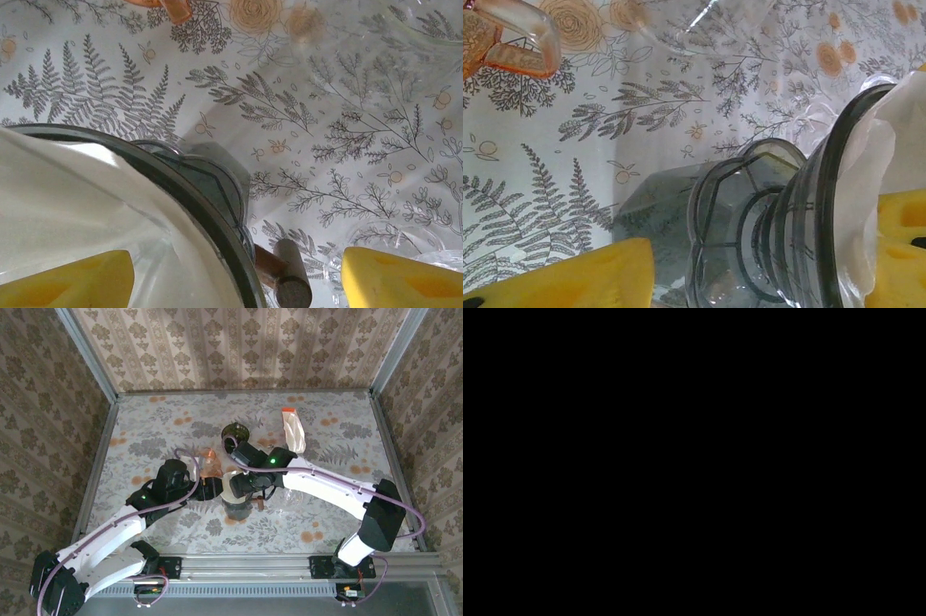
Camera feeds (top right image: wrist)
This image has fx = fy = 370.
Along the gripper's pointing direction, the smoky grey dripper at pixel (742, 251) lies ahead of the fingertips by 4.7 cm.
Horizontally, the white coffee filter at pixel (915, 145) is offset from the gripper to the right.
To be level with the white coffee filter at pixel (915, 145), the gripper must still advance 4.7 cm.
